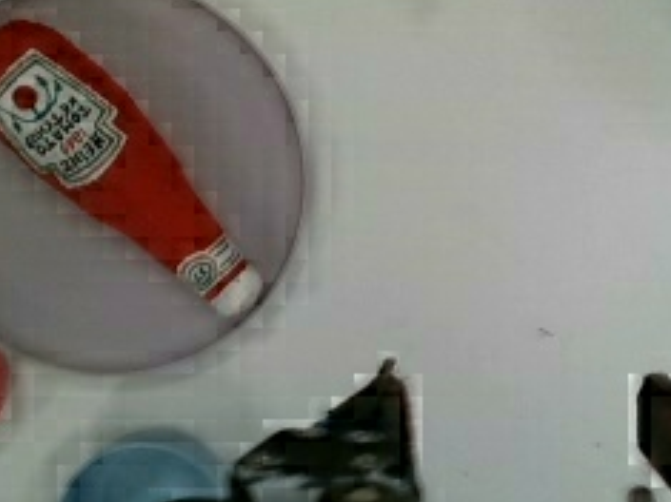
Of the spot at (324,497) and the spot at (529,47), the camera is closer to the spot at (324,497).
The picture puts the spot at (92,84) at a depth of 53 centimeters.
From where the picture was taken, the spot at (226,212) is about 57 centimeters away.
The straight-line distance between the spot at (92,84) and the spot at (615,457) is 40 centimeters.
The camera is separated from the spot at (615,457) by 57 centimeters.
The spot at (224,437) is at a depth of 58 centimeters.
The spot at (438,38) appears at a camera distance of 58 centimeters.
